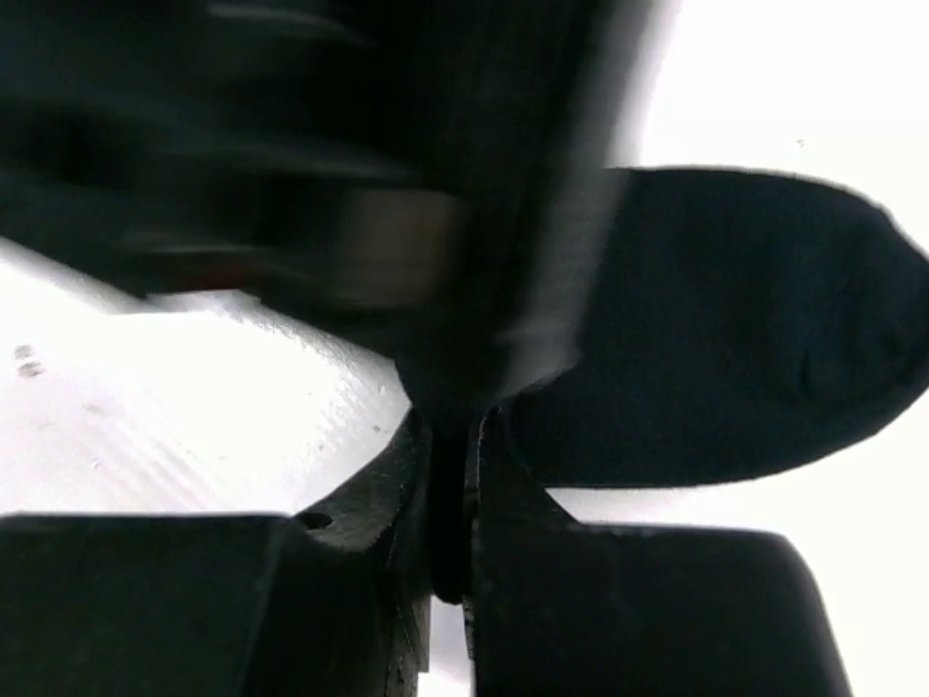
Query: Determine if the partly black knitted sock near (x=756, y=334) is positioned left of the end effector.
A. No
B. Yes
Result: A.
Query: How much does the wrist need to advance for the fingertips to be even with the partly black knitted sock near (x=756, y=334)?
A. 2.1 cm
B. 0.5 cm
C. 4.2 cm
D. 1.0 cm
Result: A.
